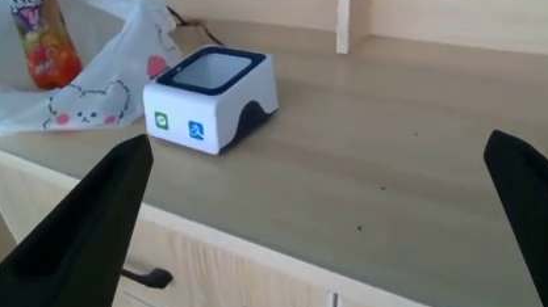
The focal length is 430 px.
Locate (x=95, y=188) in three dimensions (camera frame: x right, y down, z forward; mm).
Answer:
(-39, 8, 96)

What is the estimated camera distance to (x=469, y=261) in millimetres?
281

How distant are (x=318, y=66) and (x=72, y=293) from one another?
1.834 ft

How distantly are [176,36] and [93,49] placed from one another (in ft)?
0.49

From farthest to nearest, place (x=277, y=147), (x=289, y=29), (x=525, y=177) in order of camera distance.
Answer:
(x=289, y=29) → (x=277, y=147) → (x=525, y=177)

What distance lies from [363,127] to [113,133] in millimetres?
265

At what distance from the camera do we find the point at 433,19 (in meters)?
0.64

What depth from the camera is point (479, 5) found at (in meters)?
0.60

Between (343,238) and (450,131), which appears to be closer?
(343,238)

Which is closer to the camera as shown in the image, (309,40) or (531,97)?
(531,97)

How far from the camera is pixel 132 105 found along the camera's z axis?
0.48m

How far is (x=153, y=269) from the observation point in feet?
1.30

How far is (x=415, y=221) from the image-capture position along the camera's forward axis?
1.047 ft

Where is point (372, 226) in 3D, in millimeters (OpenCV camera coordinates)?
(74, 54, 317)

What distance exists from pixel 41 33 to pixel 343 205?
1.475ft

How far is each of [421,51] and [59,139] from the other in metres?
0.49

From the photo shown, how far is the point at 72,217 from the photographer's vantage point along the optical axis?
8.8 cm

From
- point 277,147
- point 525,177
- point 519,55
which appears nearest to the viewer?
point 525,177

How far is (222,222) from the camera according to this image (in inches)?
13.19

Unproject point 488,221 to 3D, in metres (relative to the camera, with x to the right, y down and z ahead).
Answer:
(0.160, 0.050, 0.313)

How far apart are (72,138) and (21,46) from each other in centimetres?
24.0

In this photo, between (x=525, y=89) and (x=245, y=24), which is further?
(x=245, y=24)

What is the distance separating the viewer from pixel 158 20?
526mm
